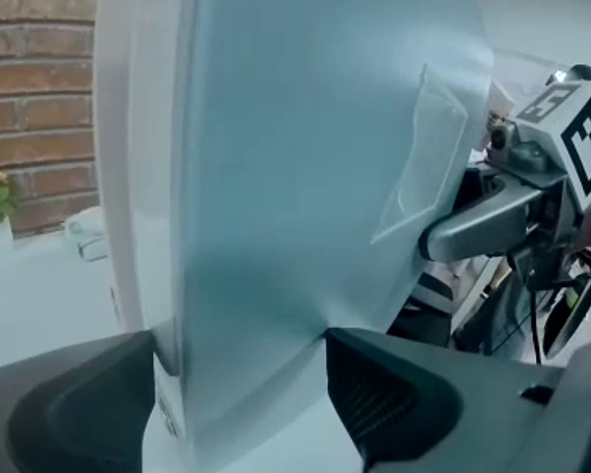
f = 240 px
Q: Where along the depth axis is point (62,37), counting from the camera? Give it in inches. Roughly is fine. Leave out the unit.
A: 8
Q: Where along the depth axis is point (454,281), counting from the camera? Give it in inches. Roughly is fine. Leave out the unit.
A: 78
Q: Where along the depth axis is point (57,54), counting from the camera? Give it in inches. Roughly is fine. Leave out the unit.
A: 8
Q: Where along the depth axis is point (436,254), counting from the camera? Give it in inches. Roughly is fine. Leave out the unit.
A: 6
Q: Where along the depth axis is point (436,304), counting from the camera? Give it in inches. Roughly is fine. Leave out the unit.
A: 26
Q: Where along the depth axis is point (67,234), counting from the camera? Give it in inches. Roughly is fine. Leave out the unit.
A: 11
